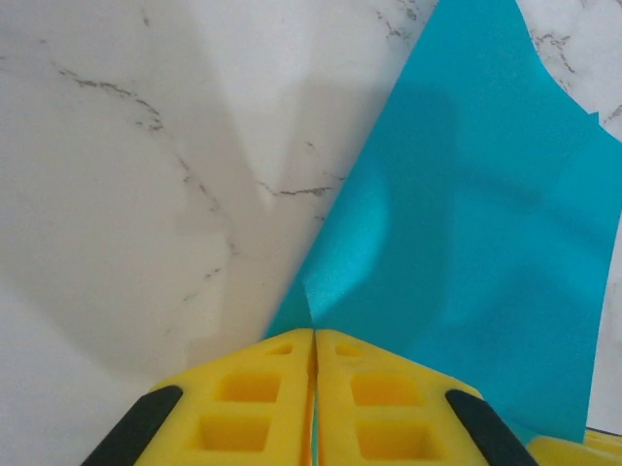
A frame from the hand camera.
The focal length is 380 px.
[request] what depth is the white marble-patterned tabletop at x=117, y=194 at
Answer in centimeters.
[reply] Around 7.2 cm.
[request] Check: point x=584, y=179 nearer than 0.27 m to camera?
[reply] Yes.
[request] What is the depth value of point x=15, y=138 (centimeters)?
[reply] Around 6.4 cm.
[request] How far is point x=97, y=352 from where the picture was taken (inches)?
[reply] Around 2.9 in.
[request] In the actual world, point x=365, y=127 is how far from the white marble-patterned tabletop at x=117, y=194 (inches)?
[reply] Around 2.3 in.
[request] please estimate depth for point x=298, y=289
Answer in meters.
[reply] Around 0.090 m.
